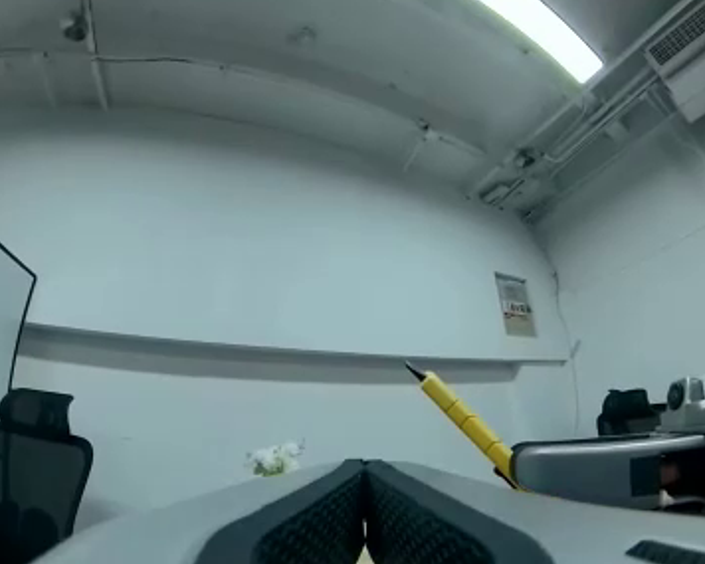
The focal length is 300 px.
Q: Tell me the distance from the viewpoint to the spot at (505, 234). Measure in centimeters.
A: It's about 268.9 centimeters away.
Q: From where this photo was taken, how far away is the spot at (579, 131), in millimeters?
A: Looks like 2039 millimeters.
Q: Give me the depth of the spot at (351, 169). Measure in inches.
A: It's 87.4 inches away.
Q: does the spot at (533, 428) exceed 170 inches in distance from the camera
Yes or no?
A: No
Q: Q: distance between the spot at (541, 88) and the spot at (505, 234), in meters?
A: 1.325 meters
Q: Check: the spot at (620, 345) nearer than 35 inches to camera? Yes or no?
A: No
